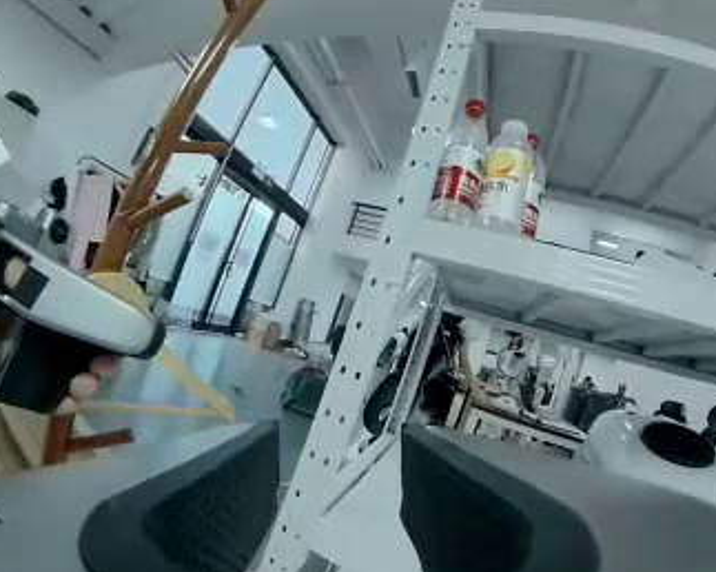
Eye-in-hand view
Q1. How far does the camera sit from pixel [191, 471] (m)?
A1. around 0.070 metres

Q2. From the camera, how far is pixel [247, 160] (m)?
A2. around 4.728 metres

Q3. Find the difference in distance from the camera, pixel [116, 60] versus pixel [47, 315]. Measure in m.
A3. around 2.259 metres

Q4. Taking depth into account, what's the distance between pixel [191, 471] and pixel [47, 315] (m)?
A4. around 0.124 metres

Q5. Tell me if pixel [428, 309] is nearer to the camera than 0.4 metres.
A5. nope

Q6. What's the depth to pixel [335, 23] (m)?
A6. around 1.619 metres

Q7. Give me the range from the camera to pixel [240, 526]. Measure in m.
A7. around 0.086 metres

